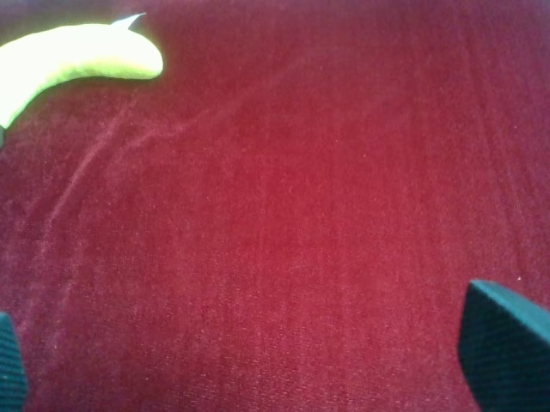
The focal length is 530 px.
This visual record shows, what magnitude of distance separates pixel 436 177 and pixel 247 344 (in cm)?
20.7

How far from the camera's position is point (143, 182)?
445 millimetres

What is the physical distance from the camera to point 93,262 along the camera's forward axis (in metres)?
0.404

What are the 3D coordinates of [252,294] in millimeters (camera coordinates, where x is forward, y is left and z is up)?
(382, 20, -57)

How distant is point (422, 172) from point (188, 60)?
25.8 centimetres

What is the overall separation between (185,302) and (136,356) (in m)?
0.049

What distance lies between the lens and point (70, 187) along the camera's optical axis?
445mm

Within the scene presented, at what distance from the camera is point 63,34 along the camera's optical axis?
497mm

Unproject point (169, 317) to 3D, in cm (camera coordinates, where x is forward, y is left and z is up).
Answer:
(37.5, 7.8, -7.1)

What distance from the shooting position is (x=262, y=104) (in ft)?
1.612

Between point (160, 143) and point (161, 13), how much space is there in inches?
7.49

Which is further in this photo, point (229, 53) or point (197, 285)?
point (229, 53)

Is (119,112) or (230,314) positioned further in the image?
(119,112)

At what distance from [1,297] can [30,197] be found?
0.091 meters

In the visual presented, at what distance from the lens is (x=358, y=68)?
0.513 metres

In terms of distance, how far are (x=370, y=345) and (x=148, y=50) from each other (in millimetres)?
337

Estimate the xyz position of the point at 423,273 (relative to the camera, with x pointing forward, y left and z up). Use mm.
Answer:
(385, -104, -41)

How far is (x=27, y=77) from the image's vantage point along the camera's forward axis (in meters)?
0.492

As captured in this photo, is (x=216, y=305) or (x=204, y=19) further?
(x=204, y=19)

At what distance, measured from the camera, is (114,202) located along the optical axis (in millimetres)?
435

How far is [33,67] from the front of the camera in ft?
1.619
